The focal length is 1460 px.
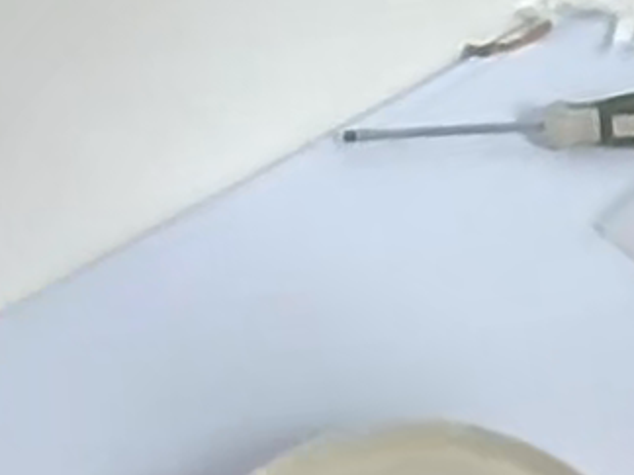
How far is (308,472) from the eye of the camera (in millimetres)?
589

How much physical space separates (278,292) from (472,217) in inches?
4.07

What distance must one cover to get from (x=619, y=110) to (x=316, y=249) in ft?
0.54

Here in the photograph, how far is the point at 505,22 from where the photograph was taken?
0.77 metres

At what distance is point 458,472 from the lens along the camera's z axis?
58.1 cm

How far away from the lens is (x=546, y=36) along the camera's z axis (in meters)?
0.77

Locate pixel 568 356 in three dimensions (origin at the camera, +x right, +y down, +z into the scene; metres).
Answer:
(0.117, 0.055, 0.679)

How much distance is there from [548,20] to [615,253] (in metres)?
0.15

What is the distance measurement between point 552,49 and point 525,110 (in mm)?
48

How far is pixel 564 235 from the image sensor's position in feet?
2.29

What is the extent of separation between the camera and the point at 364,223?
28.93 inches

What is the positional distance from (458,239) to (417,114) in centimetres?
7.4

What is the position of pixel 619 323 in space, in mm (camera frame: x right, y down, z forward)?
(140, 40, 676)

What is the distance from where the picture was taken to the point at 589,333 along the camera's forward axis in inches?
26.75

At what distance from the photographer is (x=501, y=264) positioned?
0.70 metres

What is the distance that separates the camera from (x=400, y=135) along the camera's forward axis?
742 mm

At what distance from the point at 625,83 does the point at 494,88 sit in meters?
0.07

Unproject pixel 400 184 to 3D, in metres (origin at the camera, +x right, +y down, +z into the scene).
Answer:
(0.042, -0.027, 0.735)
